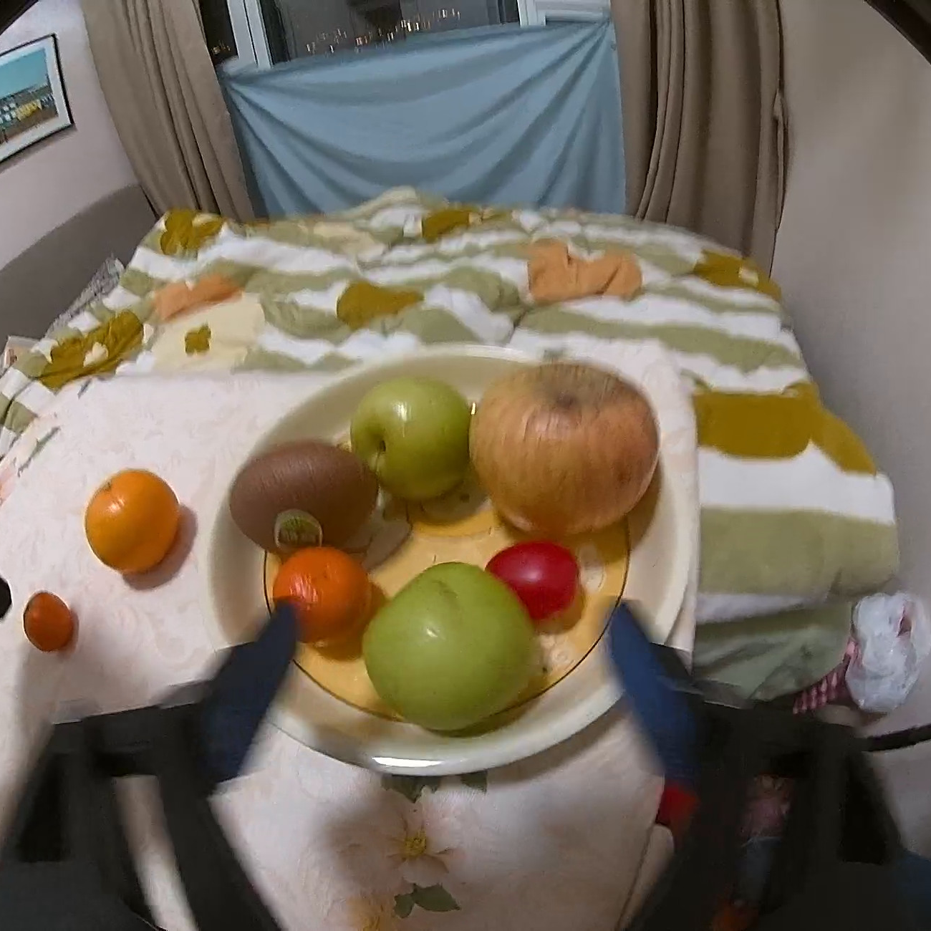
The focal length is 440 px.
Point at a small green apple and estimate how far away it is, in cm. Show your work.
Location: (413, 437)
Edges: (408, 503), (412, 377)
Span in pixels = √((412 − 408)² + (503 − 377)²) = 126 px
Actual span ≈ 5.3 cm
Distance = focal length × actual span ÷ span in pixels = 440 × 5.3 ÷ 126 = 18.5 cm
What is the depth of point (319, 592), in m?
0.14
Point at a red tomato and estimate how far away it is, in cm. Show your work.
Location: (534, 577)
Edges: (514, 544), (569, 605)
Span in pixels = √((569 − 514)² + (605 − 544)²) = 82 px
Actual span ≈ 2.9 cm
Distance = focal length × actual span ÷ span in pixels = 440 × 2.9 ÷ 82 = 15.6 cm
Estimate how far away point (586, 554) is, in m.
0.17
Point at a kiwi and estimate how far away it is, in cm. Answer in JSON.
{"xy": [302, 495], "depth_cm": 15.4}
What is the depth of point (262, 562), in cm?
18.6
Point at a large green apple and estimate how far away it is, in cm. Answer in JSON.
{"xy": [449, 645], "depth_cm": 9.2}
